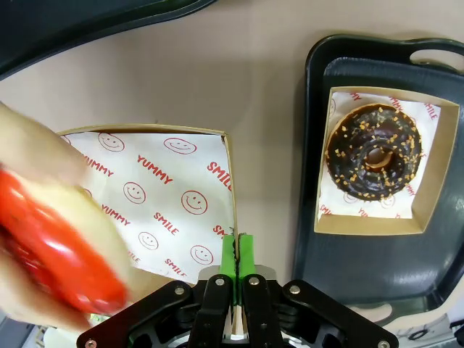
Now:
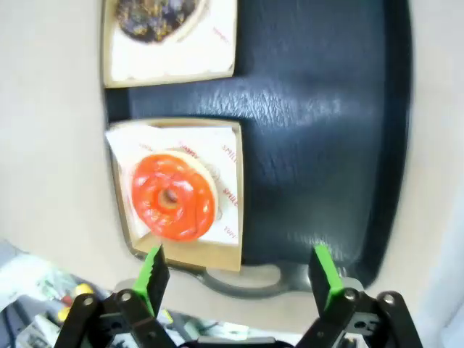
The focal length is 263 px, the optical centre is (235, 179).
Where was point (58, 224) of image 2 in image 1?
hidden
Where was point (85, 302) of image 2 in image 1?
on the gripper
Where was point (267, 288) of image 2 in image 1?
[385, 318]
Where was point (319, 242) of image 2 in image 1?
[416, 287]
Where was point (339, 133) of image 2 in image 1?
[448, 237]
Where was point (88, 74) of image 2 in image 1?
[254, 195]
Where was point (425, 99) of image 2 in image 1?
out of view
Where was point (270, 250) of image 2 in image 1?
[388, 296]
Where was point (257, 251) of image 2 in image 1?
[380, 298]
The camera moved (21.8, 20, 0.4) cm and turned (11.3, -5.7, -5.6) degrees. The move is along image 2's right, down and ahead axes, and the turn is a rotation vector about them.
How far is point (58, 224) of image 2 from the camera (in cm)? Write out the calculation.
In image 1: hidden, so can't triangulate
Depth by eye ≈ 37.0 cm
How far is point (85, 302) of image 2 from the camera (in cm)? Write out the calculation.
In image 1: it moves with the camera, so can't triangulate
Depth by eye ≈ 8.2 cm
